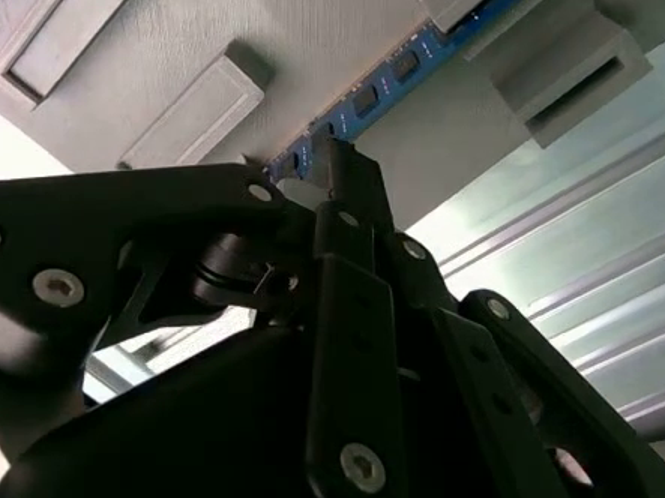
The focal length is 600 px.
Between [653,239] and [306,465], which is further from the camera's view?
[653,239]

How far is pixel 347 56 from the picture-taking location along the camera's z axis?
18.1cm

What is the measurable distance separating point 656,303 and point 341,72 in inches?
6.31

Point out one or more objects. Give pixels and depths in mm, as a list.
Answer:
- slatted metal tabletop [662, 240]: 228 mm
- grey fixture [201, 108]: 179 mm

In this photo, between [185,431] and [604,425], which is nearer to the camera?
[185,431]

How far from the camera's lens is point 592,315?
24.9 centimetres

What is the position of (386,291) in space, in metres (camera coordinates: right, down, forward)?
(0.009, 0.007, 0.105)

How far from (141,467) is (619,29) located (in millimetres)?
155

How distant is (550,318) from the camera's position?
0.818 feet

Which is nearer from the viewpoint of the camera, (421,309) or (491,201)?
(421,309)

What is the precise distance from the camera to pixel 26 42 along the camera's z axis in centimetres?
16.4

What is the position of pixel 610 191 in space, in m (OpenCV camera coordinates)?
(0.098, -0.021, 0.215)

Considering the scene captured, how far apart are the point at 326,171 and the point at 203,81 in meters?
0.06

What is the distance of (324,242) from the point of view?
0.11 meters

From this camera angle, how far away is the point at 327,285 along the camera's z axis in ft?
0.32

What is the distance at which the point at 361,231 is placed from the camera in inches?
4.85

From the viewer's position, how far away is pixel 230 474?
0.07m

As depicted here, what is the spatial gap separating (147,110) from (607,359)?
213 mm
